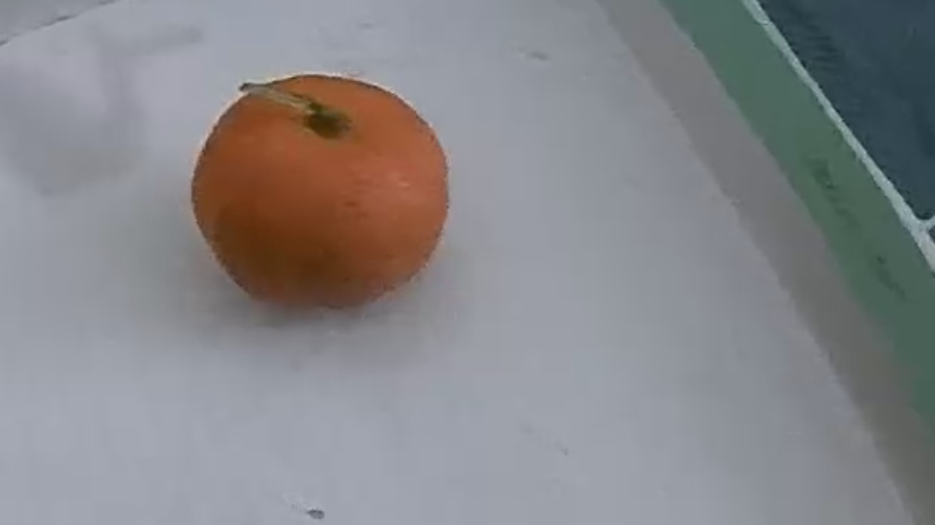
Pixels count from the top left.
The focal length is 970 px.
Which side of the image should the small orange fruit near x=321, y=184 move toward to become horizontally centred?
right
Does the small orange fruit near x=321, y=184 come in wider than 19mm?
yes
